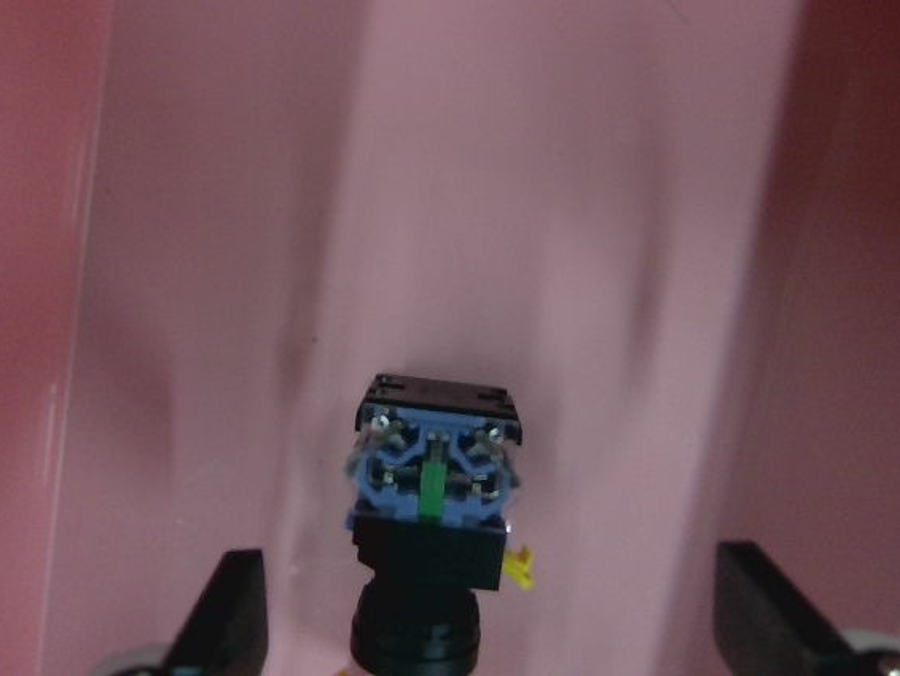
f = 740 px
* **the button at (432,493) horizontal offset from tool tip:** Left by 1.1cm
